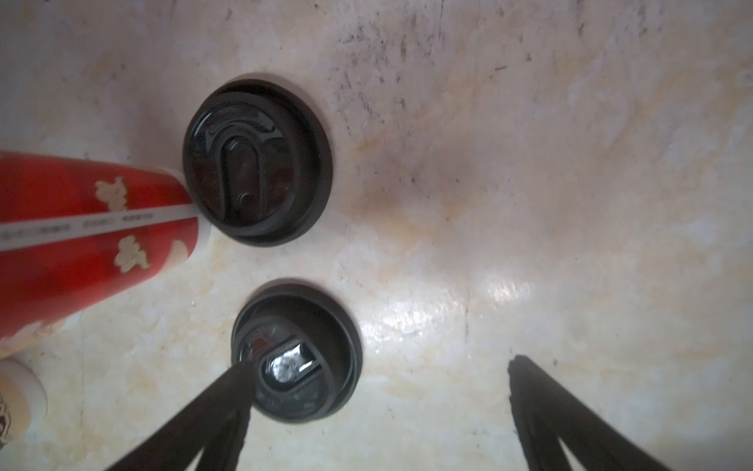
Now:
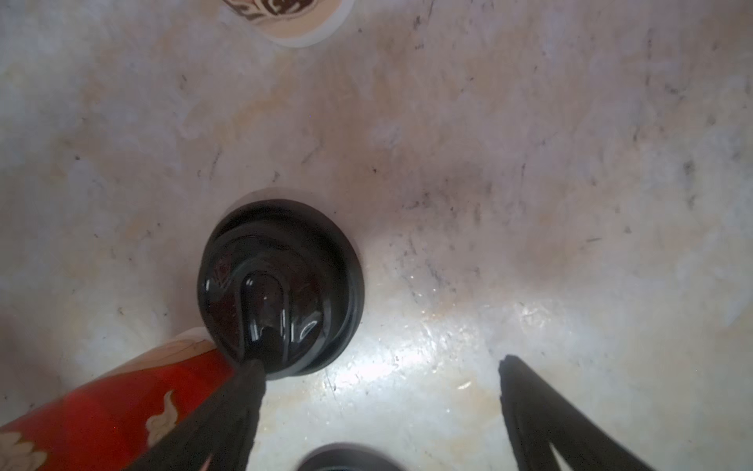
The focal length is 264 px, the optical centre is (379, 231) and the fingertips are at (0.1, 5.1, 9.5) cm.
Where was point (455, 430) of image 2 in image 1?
[382, 259]
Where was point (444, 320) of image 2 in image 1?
[374, 153]
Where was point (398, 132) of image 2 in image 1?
out of view
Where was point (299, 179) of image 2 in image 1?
[250, 16]
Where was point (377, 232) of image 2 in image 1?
[317, 66]
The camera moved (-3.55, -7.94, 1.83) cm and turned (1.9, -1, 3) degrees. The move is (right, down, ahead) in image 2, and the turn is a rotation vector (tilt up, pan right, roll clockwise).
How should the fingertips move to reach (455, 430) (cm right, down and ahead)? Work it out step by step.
Same point in image 1: (382, 259)
Lens distortion: small
With the camera's turn undone = (382, 259) rotated by (-1.9, 1, -3) degrees = (388, 268)
Shift in y = 268 − 430 = -162 px
Pixels from centre = 268 − 231 = 37 px
Depth = (focal length × move down − pixels from centre × move ahead) ÷ shift = (264 × (-7.94) − 37 × 1.83) ÷ (-162) = (-2096.16 − 67.71) ÷ (-162) = -2163.87 ÷ (-162) = 13.4 cm
Right of the camera ≈ 3.9 cm
Down from the camera ≈ 9.5 cm
Offset = (right, down, depth) − fingertips = (3.9, 9.5, 13.4) − (0.1, 5.1, 9.5) = (3.8, 4.4, 3.9) cm
Would closing now pinch that exact spot? no
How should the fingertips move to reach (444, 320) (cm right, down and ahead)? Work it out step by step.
Same point in image 1: (374, 153)
Lens distortion: small
With the camera's turn undone = (374, 153) rotated by (-1.9, 1, -3) degrees = (375, 163)
Shift in y = 163 − 320 = -157 px
Pixels from centre = 163 − 231 = -68 px
Depth = (focal length × move down − pixels from centre × move ahead) ÷ shift = (264 × (-7.94) − (-68) × 1.83) ÷ (-157) = (-2096.16 − (-124.44)) ÷ (-157) = -1971.72 ÷ (-157) = 12.6 cm
Right of the camera ≈ 3.1 cm
Down from the camera ≈ 4.0 cm
Offset = (right, down, depth) − fingertips = (3.1, 4.0, 12.6) − (0.1, 5.1, 9.5) = (3.0, -1.1, 3.1) cm
Would closing now pinch that exact spot? no
